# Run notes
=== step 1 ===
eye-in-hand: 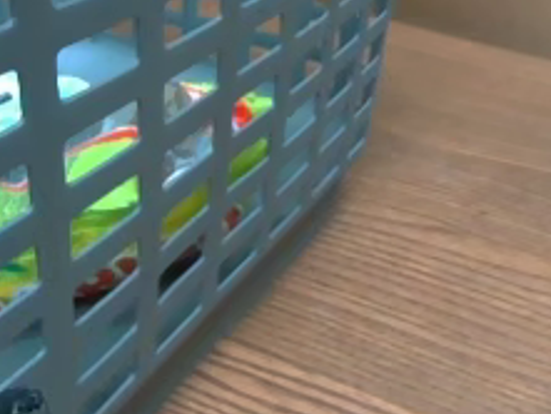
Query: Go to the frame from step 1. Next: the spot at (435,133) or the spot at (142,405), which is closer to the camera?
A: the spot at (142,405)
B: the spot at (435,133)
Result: A: the spot at (142,405)
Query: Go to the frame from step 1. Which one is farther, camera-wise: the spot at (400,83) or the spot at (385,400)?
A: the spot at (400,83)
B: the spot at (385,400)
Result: A: the spot at (400,83)
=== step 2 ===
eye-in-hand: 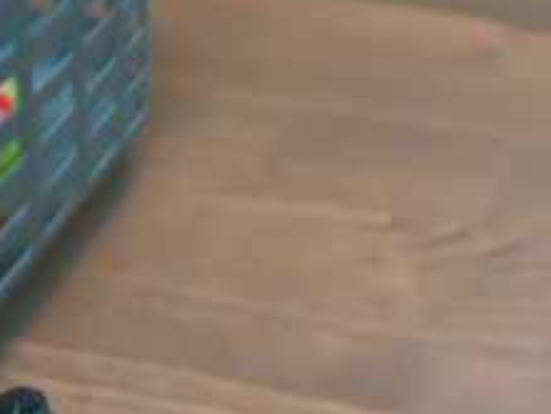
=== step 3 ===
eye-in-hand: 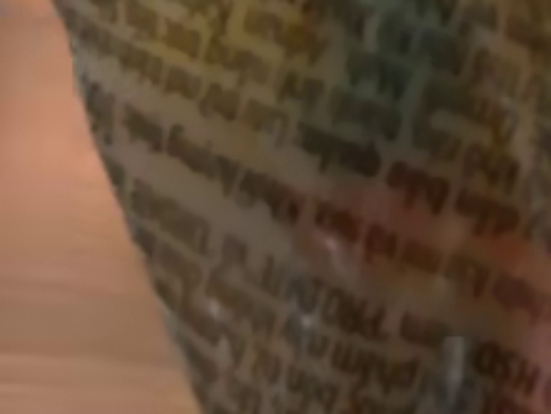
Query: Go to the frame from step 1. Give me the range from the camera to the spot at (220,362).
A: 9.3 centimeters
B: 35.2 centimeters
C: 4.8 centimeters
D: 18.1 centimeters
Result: B: 35.2 centimeters
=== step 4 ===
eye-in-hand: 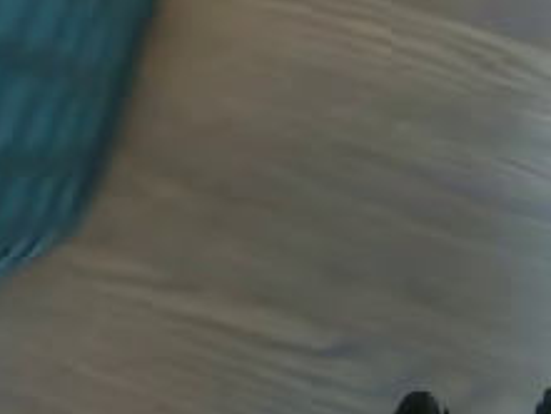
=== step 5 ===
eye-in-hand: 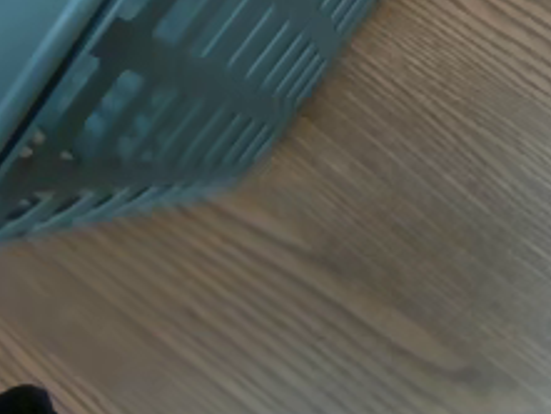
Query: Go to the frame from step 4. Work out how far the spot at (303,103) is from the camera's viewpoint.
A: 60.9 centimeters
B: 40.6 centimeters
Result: B: 40.6 centimeters
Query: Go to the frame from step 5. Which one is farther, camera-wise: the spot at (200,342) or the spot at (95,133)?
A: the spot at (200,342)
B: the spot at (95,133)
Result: A: the spot at (200,342)
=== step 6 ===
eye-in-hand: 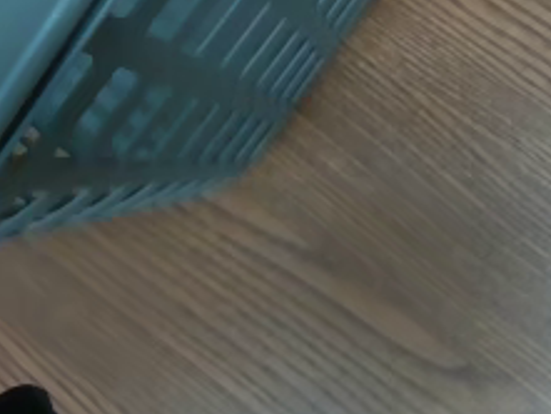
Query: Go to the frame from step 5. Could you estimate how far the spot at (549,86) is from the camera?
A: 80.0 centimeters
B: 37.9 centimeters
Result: B: 37.9 centimeters
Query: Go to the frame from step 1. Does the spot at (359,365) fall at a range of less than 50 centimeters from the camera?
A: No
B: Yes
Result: B: Yes
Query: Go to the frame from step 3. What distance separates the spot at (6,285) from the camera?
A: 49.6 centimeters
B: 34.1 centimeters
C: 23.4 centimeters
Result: A: 49.6 centimeters
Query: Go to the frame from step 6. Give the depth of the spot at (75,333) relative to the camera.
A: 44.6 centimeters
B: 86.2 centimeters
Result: A: 44.6 centimeters
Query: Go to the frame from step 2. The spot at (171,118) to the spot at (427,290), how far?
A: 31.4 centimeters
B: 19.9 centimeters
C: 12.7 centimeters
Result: B: 19.9 centimeters
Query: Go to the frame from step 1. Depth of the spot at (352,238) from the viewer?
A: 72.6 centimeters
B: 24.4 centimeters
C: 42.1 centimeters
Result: C: 42.1 centimeters
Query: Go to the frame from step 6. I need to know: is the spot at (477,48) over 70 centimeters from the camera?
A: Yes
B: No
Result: B: No
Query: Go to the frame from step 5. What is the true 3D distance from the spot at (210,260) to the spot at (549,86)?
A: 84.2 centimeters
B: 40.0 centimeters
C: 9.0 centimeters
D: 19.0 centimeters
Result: D: 19.0 centimeters
